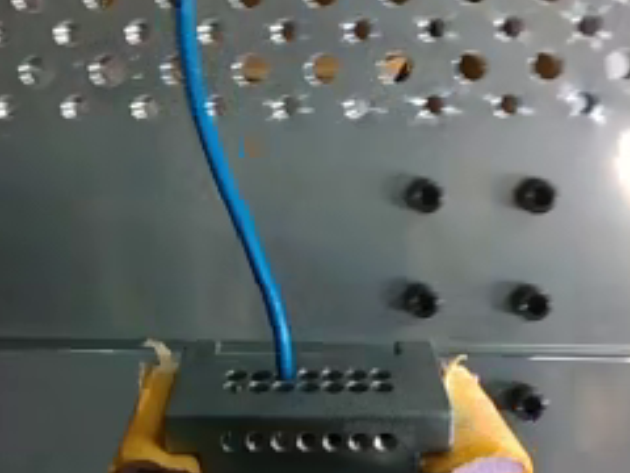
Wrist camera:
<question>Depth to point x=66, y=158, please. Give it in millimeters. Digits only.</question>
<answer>227</answer>
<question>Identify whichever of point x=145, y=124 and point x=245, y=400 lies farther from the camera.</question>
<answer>point x=145, y=124</answer>
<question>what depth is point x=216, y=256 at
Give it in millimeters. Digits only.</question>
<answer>229</answer>
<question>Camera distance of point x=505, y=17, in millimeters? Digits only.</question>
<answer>216</answer>
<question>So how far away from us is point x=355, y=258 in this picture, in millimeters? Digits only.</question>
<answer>227</answer>
